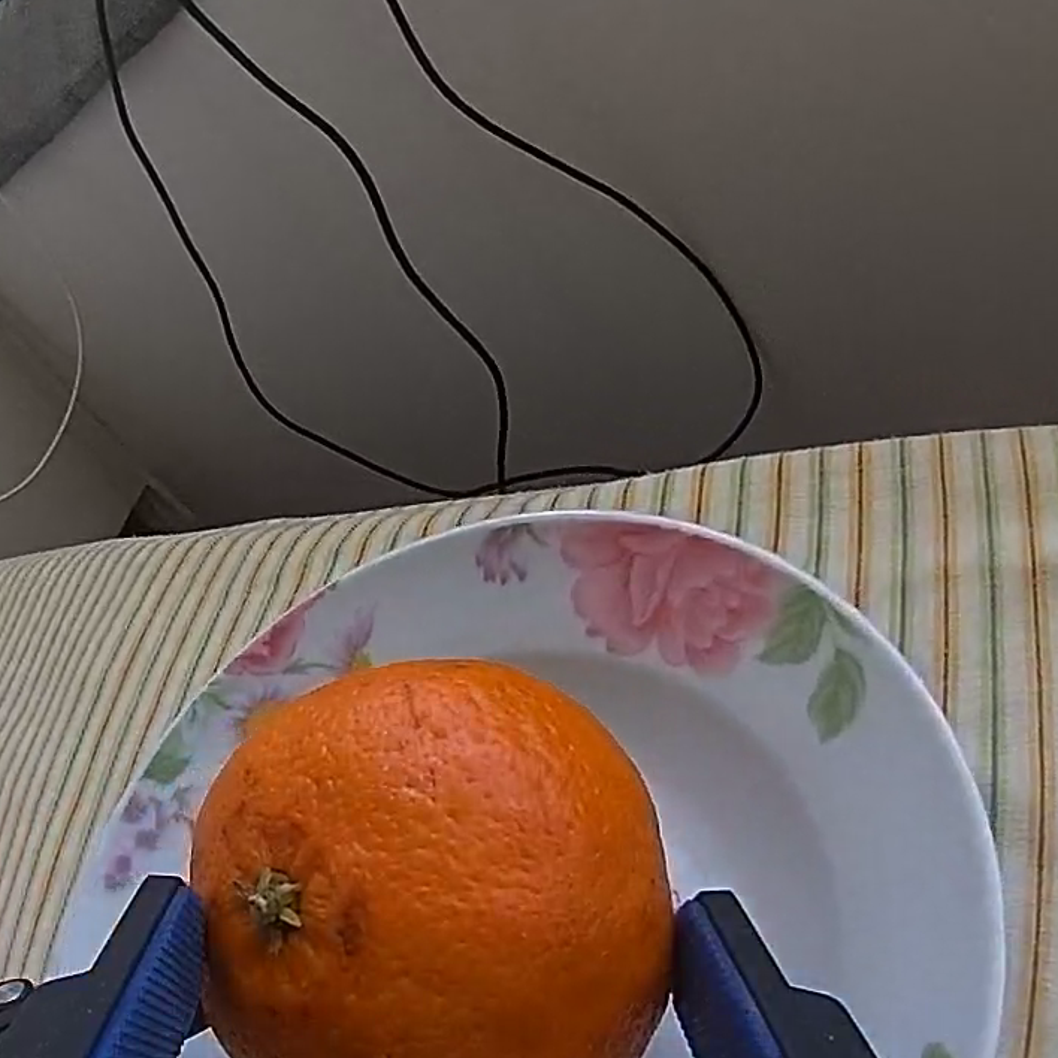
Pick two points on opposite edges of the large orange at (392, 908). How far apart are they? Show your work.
Real size ≈ 5.9 cm
Edges: (204, 917), (671, 895)
Apparent size = sqrt((671 - 204)^2 + (917 - 895)^2) = 468 px
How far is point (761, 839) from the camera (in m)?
0.143
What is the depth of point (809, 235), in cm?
30.0
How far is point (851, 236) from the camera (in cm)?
29.3
